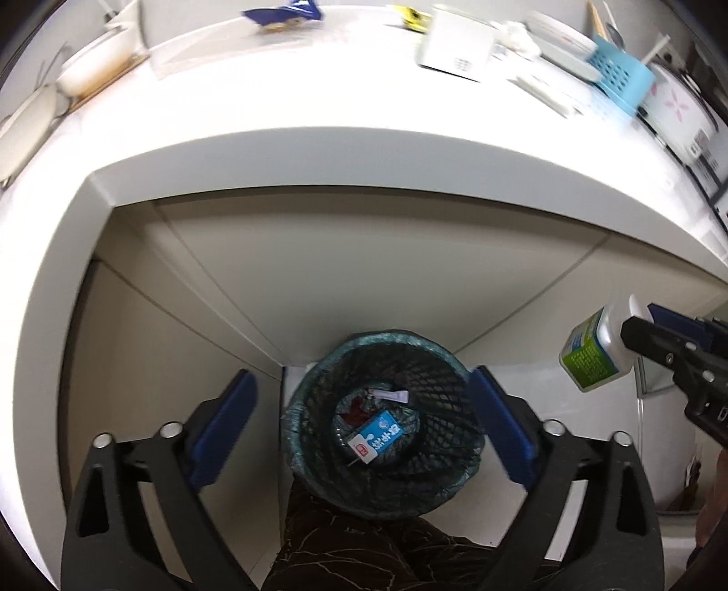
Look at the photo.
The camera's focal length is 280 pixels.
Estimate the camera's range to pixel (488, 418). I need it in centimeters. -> 9.0 cm
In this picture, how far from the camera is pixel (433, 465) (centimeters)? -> 40.4 cm
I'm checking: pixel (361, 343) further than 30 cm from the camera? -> yes
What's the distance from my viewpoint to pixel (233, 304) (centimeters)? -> 34.3 cm
